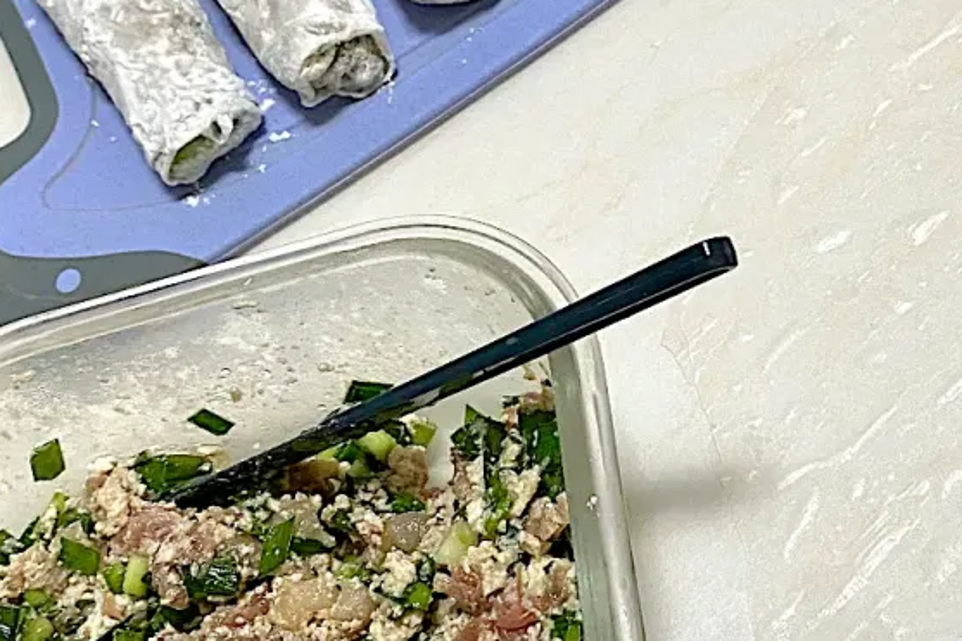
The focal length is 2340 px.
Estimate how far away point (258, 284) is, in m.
0.584
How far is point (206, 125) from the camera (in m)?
0.649
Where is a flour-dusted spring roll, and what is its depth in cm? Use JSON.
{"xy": [125, 19], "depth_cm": 66.4}
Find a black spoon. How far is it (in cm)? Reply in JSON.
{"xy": [472, 367], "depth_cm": 54.8}
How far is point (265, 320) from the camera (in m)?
0.588
